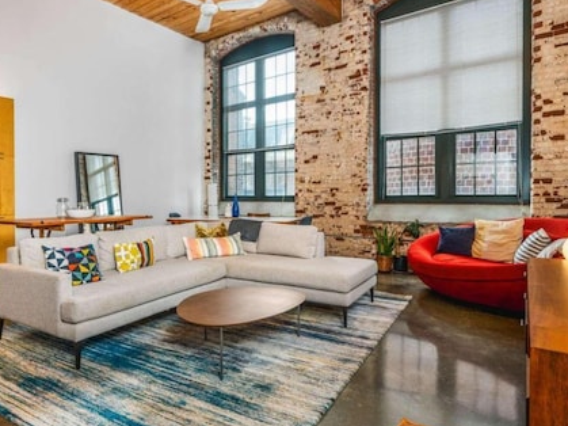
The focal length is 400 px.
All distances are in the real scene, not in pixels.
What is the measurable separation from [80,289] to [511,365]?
9.54 ft

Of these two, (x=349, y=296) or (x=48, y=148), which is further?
(x=48, y=148)

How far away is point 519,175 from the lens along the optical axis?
17.1 ft

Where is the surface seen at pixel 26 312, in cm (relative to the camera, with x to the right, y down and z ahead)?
(-182, 71, 262)

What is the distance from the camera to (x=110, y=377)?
232 cm

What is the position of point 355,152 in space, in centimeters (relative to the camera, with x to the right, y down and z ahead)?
(101, -89, 604)

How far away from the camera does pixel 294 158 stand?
676 centimetres

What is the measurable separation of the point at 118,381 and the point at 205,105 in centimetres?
625

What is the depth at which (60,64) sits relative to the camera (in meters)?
5.12

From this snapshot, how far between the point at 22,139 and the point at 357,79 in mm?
4700

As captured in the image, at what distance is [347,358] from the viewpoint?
9.11ft

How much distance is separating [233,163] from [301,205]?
1.80 metres

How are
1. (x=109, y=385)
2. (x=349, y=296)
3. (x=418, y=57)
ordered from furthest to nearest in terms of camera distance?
(x=418, y=57), (x=349, y=296), (x=109, y=385)

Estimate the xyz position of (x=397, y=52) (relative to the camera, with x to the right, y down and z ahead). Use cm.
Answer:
(158, -230, 592)

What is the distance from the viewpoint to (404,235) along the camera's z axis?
18.9 feet

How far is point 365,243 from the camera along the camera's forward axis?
19.8 ft

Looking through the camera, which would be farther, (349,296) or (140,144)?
(140,144)

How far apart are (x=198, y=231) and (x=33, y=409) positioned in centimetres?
267

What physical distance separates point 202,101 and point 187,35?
122cm

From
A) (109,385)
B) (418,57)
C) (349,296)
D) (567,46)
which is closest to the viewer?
(109,385)

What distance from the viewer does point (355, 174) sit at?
6.06m

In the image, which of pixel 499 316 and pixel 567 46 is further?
pixel 567 46

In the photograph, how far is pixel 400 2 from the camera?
586cm
